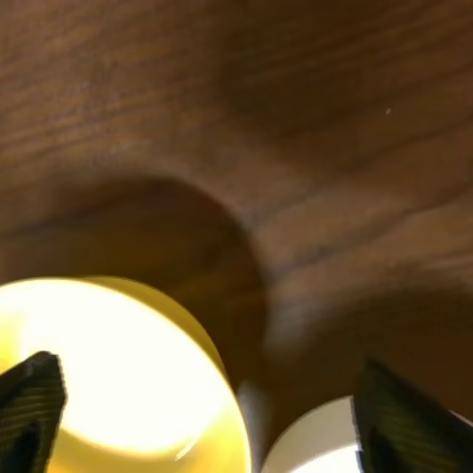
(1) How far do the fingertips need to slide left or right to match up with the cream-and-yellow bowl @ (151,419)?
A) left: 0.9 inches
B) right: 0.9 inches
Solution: A
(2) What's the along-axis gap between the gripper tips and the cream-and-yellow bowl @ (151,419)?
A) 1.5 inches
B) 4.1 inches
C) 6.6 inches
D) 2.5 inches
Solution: D
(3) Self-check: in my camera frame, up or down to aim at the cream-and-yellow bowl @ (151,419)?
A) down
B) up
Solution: A
